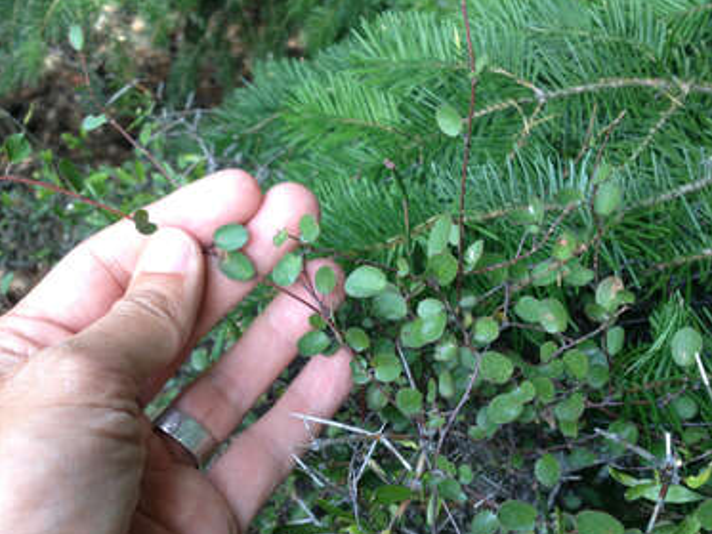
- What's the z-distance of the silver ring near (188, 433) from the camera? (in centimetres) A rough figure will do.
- around 29 centimetres
